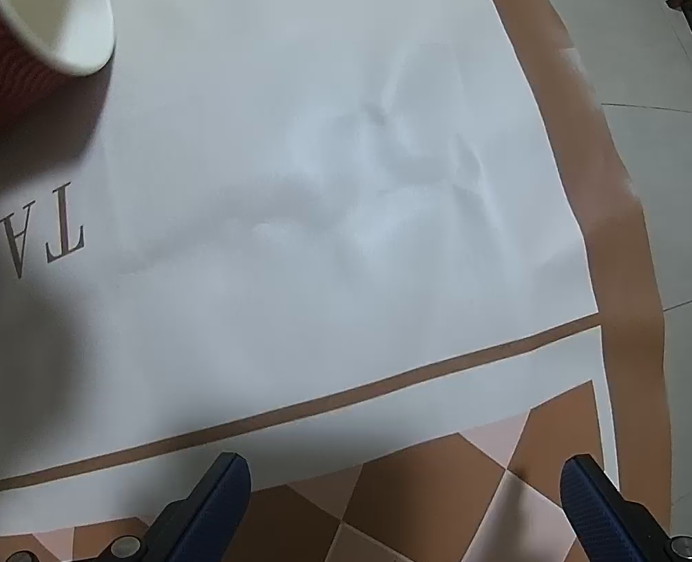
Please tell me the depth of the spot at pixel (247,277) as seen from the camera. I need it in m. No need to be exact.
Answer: 0.15
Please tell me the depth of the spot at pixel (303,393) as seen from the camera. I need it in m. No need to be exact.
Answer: 0.15
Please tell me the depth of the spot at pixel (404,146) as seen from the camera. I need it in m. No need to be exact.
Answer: 0.16
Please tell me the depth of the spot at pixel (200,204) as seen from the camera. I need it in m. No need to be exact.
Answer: 0.15
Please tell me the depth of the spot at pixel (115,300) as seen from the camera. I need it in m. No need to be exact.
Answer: 0.14
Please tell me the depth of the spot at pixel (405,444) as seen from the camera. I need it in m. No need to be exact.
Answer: 0.15
